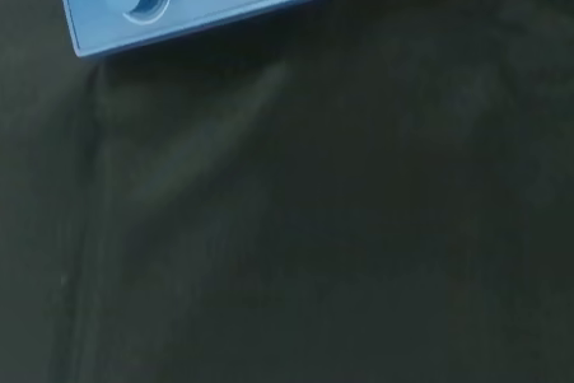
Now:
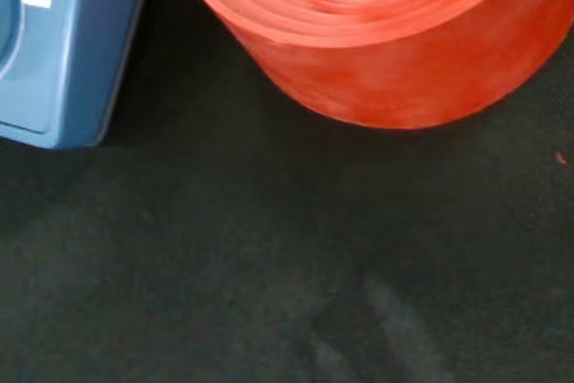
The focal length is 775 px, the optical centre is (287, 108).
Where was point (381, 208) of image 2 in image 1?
out of view
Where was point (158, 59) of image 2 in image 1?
out of view
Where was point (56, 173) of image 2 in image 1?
[315, 23]
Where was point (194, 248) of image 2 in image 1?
[410, 17]
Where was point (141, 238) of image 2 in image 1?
[378, 28]
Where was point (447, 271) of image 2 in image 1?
out of view
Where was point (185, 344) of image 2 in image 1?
[425, 63]
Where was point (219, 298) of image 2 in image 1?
[435, 33]
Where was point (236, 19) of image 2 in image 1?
out of view
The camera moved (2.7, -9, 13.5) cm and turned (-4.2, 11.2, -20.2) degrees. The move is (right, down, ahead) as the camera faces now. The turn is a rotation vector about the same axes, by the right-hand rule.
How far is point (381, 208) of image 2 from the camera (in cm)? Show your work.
In image 1: out of view, so can't triangulate
Depth ≈ 18.7 cm
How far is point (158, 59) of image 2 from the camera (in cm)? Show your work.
In image 1: out of view, so can't triangulate
Depth ≈ 22.4 cm
